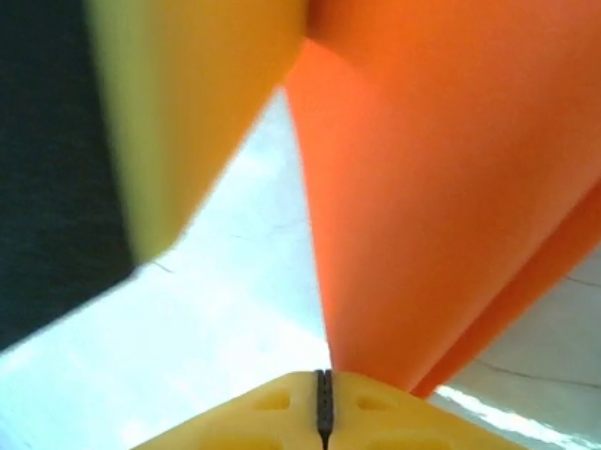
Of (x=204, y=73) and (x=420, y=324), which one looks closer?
(x=204, y=73)

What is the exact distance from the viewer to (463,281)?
0.264 ft

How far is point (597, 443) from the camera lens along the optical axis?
3.24 inches

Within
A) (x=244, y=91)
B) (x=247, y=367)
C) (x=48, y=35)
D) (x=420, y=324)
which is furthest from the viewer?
(x=247, y=367)

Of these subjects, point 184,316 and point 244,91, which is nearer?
point 244,91

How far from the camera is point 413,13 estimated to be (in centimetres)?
6.7

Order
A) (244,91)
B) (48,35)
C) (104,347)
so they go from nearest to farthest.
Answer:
(48,35), (244,91), (104,347)

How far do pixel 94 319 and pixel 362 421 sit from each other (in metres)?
0.110

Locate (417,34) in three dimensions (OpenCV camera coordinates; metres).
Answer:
(0.014, -0.023, 0.068)

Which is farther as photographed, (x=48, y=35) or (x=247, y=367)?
(x=247, y=367)

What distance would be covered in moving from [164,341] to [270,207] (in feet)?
0.197

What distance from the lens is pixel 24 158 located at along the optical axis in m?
0.046

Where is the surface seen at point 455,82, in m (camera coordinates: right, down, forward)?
(0.019, -0.017, 0.068)

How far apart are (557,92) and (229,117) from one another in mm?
36

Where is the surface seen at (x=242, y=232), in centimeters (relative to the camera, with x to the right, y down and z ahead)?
(-1.1, 0.1, 10.8)

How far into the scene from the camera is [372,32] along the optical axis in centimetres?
7.1

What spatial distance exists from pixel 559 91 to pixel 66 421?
8.09 inches

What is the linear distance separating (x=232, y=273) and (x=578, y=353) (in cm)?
6.4

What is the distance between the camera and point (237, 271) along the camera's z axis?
0.375ft

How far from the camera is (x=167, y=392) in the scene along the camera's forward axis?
6.09 inches

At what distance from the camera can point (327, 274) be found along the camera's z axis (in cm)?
9.7

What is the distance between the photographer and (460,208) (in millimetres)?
76

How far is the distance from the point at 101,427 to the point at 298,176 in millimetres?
140
